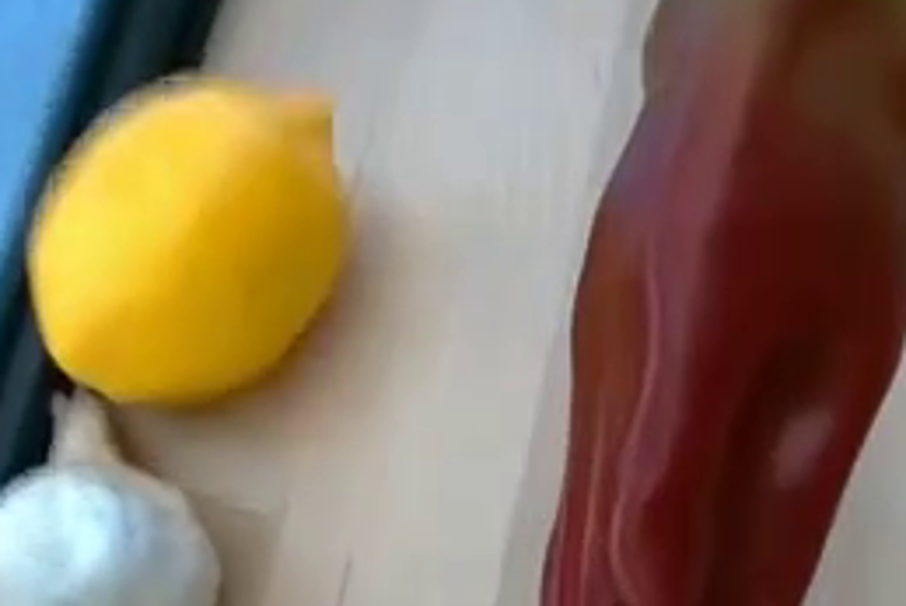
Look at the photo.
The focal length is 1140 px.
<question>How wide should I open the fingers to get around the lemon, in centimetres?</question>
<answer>5.8 centimeters.</answer>
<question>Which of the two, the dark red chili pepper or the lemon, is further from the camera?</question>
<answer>The lemon.</answer>
